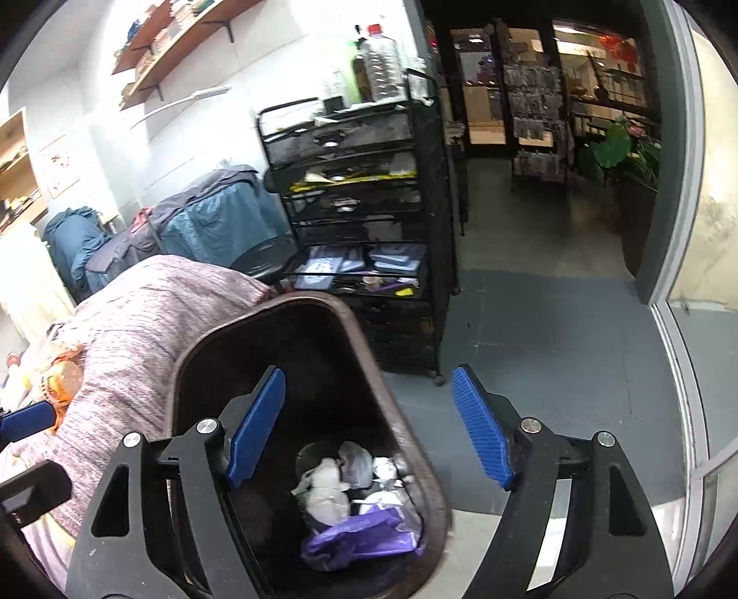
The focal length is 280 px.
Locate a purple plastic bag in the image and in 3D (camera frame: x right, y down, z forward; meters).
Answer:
[365, 535], at (-0.007, 0.302, 0.268)

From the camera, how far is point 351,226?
25.01 inches

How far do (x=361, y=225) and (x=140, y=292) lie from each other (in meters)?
0.473

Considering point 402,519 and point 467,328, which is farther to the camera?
point 467,328

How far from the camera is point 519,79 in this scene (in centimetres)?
156.0

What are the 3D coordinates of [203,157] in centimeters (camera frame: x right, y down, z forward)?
(-92.4, -77.6, 123.2)

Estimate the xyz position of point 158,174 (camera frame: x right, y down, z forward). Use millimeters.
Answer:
(-1484, -865, 1443)

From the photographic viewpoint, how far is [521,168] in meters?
2.134

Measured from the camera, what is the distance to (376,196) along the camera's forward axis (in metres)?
0.573

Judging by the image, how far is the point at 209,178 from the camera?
37.93 inches

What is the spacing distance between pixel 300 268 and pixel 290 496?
0.539 meters

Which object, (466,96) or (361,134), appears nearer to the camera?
(361,134)

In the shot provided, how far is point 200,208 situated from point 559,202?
2.396 metres

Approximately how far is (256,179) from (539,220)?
5.763 feet

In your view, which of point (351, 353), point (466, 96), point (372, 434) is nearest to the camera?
point (351, 353)

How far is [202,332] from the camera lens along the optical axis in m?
0.318

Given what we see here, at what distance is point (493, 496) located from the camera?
0.580m

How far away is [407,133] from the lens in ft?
1.482
